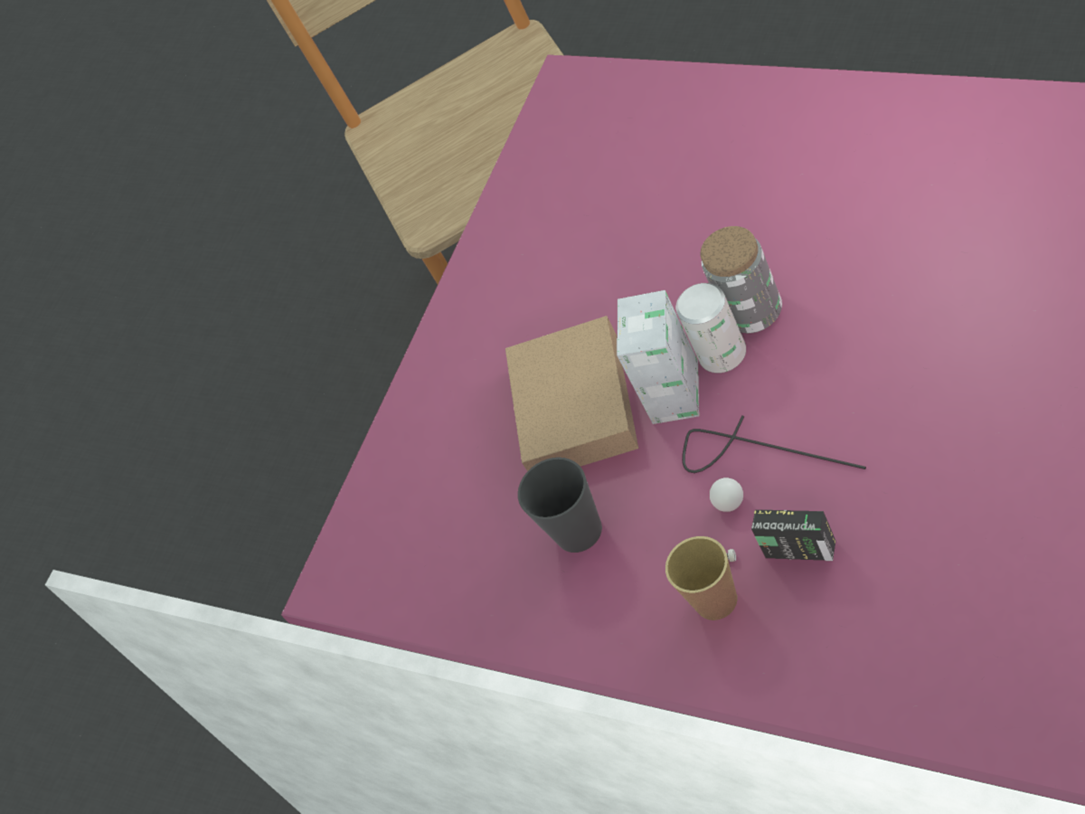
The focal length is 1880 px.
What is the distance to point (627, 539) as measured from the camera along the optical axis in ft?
7.978

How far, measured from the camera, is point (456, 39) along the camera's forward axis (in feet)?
14.445

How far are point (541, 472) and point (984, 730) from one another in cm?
64.3

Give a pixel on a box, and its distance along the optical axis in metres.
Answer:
[794, 534], 2.279 metres

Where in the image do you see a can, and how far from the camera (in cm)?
(711, 327), 244.6 cm

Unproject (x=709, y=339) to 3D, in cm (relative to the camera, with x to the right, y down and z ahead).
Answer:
(21.8, -8.8, 246.4)

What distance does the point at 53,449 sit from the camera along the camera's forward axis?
4.094m

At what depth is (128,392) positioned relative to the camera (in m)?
4.114

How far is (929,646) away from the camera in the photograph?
2209 mm

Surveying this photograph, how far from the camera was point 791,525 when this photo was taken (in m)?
2.274

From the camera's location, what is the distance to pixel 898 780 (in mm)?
1682

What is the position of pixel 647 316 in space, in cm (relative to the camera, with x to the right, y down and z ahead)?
(13.5, -11.7, 241.3)

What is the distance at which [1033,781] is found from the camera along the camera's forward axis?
6.816 ft

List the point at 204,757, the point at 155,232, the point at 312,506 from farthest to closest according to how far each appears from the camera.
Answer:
the point at 155,232, the point at 312,506, the point at 204,757

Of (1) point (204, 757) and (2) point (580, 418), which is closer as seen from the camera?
(2) point (580, 418)

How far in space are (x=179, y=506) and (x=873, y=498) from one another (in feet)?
6.326

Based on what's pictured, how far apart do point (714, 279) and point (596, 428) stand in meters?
0.250

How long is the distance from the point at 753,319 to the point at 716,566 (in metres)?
0.378

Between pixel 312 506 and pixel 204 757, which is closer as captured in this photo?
pixel 204 757
